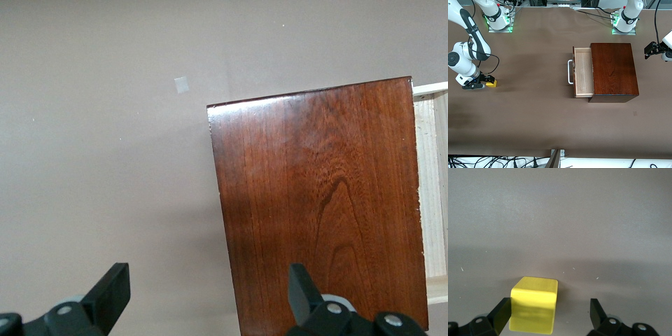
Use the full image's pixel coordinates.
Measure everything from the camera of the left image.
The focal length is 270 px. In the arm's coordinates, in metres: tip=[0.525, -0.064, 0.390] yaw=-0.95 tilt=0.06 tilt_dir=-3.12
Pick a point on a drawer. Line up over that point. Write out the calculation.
Drawer: at (434, 182)
Going straight down, the gripper lands at: (222, 199)
Offset right in the image ≈ 0.334 m
Offset up in the image ≈ -0.001 m
Image right, in the arm's axes = (cos(yaw), sin(yaw)) = (cos(-0.95), sin(-0.95)) = (0.582, -0.813)
Image up, in the arm's axes = (-sin(yaw), cos(yaw)) = (0.813, 0.582)
Move = offset right * image right + offset up * image up = 0.334 * (0.582, -0.813) + (-0.001) * (0.813, 0.582) = (0.194, -0.272) m
Target = tip + move = (0.525, -0.064) + (0.194, -0.272) = (0.719, -0.336) m
Length of the move = sqrt(0.194^2 + (-0.272)^2) = 0.334 m
Already lined up (within 0.02 m)? 0.334 >= 0.02, so no
